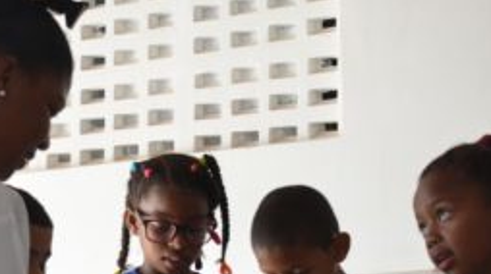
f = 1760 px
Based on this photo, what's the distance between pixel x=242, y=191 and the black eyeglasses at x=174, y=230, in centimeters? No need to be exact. 104 cm
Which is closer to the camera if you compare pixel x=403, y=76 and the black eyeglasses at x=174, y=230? the black eyeglasses at x=174, y=230
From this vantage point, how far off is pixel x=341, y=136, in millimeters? 3750 mm
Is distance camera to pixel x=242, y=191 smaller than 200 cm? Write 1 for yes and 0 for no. 0
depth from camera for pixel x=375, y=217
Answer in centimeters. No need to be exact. 367 cm
